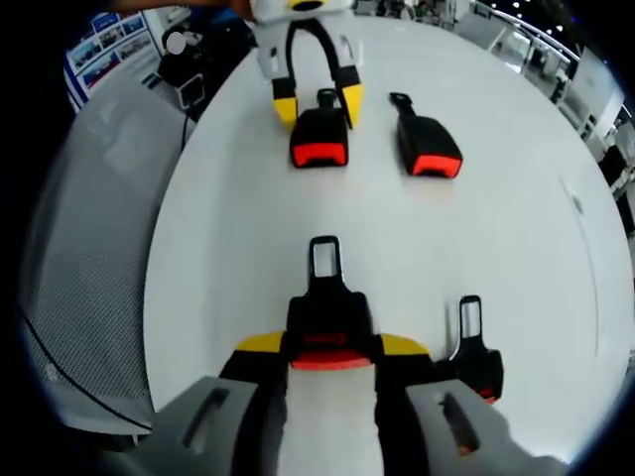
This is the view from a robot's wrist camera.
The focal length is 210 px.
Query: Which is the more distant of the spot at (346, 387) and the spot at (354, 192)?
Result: spot at (354, 192)
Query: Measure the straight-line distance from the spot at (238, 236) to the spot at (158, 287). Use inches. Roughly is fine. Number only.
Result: 4
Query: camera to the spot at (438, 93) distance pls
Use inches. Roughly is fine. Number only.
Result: 9
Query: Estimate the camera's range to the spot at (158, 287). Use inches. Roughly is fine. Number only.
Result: 6
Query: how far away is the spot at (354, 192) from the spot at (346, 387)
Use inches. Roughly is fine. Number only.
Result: 6
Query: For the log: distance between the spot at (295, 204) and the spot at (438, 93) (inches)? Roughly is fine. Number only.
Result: 12
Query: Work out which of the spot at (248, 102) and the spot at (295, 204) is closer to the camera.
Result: spot at (295, 204)
